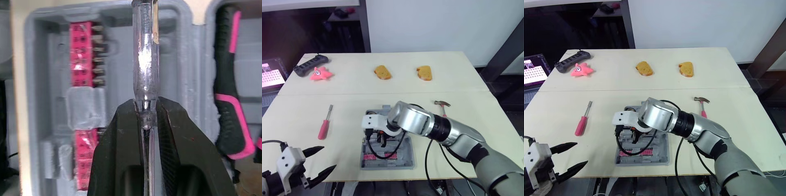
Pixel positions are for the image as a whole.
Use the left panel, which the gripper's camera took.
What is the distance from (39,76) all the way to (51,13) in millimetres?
49

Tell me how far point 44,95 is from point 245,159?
152 millimetres

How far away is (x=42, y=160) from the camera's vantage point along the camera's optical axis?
16.1cm

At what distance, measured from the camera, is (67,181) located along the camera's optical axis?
158 mm

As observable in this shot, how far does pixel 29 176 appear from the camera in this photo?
0.178 meters

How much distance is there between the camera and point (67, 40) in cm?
15.1

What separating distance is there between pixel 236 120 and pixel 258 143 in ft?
0.071

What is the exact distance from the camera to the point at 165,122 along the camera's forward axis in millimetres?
75

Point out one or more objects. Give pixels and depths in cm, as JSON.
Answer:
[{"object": "pink bit strips", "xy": [83, 50], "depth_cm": 14.3}, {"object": "tester screwdriver", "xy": [144, 57], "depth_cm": 9.6}]

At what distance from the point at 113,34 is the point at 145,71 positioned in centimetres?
6.3

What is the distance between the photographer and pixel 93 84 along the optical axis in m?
0.148

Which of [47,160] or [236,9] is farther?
[47,160]

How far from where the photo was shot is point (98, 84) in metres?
0.149

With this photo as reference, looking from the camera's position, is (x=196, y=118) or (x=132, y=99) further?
(x=196, y=118)

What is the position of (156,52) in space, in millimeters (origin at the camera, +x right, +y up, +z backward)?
(12, 23, -97)

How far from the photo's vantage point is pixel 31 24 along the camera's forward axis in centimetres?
14.5

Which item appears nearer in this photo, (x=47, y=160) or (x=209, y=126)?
(x=209, y=126)

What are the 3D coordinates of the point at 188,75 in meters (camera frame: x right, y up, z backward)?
(0.037, 0.014, -0.131)
